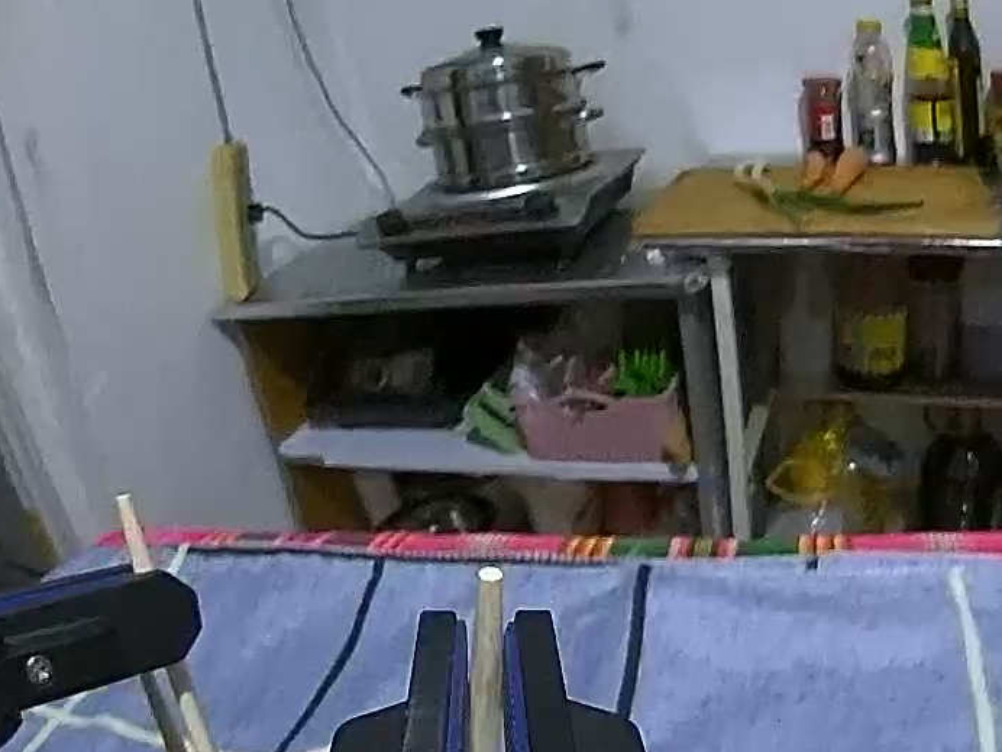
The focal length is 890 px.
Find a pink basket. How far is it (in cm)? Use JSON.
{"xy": [581, 428], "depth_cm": 118.5}
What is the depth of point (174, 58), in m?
1.206
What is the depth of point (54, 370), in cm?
111.2
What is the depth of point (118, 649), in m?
0.134
